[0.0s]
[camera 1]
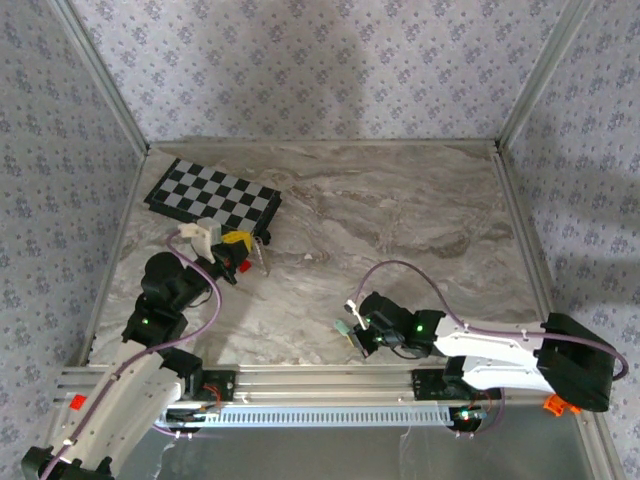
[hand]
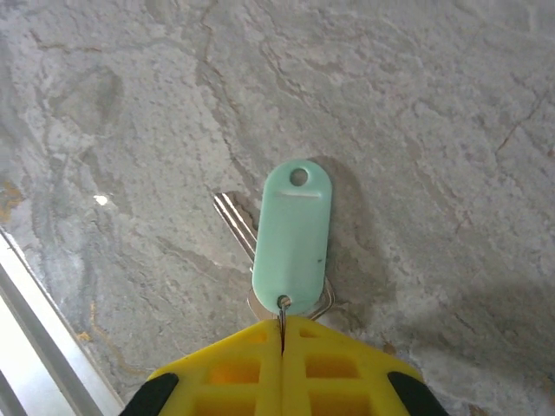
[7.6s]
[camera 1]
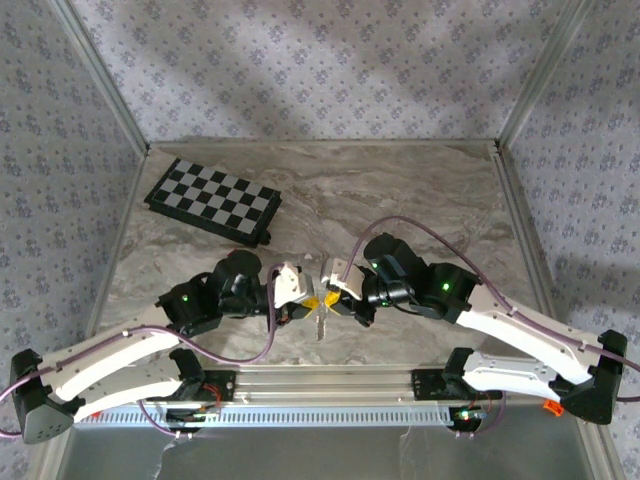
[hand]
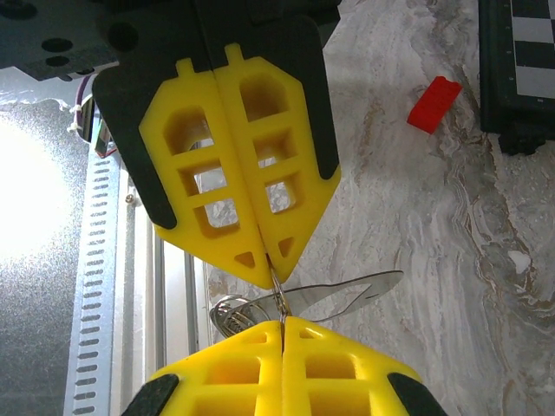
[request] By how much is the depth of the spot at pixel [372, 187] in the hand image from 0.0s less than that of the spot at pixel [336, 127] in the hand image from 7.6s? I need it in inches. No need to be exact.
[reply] 11 inches
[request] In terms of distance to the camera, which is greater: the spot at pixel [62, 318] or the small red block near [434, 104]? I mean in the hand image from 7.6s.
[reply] the small red block near [434, 104]
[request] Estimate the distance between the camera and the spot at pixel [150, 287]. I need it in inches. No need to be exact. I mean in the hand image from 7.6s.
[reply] about 13 inches
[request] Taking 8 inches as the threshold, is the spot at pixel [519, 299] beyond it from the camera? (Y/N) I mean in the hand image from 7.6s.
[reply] Y
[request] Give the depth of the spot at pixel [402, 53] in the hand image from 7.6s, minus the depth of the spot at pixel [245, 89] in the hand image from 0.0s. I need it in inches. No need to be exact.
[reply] 12 inches
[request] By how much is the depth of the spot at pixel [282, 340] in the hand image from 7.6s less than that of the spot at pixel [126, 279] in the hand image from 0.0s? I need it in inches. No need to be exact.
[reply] 2 inches
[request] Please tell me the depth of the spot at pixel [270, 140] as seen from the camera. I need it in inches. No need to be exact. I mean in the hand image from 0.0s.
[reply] about 5 inches
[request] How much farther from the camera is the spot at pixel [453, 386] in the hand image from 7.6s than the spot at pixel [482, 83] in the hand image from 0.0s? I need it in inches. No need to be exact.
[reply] 7 inches
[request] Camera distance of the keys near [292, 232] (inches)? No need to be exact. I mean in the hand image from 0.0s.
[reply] about 4 inches
